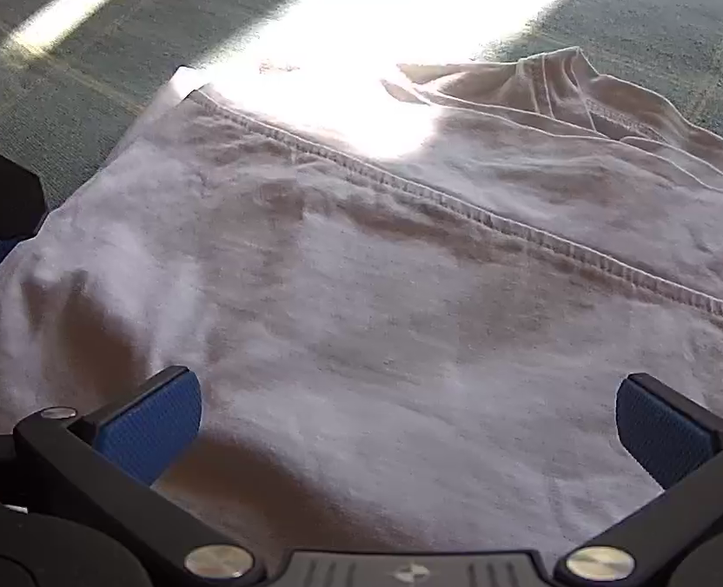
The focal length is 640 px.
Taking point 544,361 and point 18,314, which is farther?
point 18,314

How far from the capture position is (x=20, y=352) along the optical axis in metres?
0.221

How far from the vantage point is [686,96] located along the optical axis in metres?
0.256

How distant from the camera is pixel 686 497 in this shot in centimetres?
6.9

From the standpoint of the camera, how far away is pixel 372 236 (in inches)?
8.95

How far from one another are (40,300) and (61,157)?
95 millimetres

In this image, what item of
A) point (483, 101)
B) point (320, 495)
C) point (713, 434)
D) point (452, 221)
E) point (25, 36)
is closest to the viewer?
point (713, 434)

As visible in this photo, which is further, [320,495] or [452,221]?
[452,221]

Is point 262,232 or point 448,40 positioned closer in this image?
point 262,232

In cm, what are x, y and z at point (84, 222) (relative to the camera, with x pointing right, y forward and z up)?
(-11.3, 24.6, 2.6)

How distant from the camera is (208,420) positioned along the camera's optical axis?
0.636 ft

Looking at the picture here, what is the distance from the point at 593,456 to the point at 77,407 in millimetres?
167

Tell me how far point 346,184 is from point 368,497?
118mm

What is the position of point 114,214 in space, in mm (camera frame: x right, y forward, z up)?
(-100, 248, 30)

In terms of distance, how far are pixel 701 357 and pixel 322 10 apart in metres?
0.267

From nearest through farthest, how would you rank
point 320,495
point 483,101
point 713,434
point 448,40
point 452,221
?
point 713,434 < point 320,495 < point 452,221 < point 483,101 < point 448,40

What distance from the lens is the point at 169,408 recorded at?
12.4 cm

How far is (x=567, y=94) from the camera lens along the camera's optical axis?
25.8 centimetres

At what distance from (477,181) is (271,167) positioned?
0.267 ft

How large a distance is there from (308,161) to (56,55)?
0.736ft

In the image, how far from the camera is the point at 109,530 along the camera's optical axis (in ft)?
0.224

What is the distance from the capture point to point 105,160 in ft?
0.936

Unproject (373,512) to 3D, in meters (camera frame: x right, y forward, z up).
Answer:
(0.003, 0.172, -0.061)
